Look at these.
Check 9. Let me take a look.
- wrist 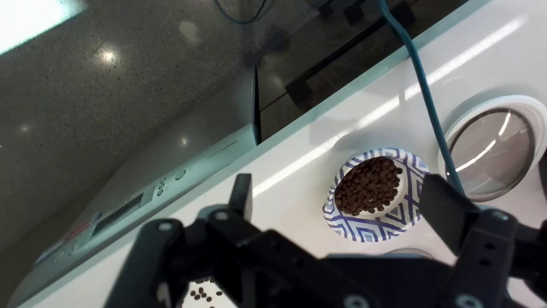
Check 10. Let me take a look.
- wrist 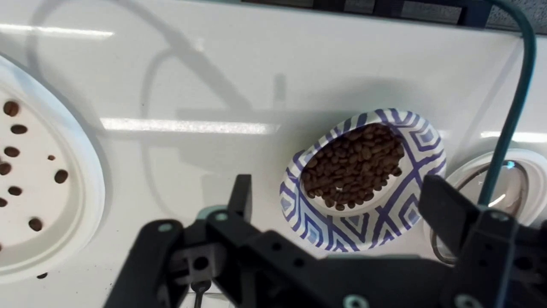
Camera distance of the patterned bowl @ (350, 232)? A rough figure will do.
12 inches

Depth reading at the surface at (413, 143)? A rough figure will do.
11 inches

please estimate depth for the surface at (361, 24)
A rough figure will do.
10 inches

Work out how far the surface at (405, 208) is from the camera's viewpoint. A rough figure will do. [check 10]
12 inches

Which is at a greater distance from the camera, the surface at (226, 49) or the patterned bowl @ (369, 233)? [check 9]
the surface at (226, 49)

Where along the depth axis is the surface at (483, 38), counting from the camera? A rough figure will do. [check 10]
10 inches

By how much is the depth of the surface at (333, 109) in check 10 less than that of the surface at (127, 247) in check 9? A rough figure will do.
8 inches

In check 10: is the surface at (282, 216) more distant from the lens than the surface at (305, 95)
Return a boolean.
true

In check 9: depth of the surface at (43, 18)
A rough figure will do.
42 inches

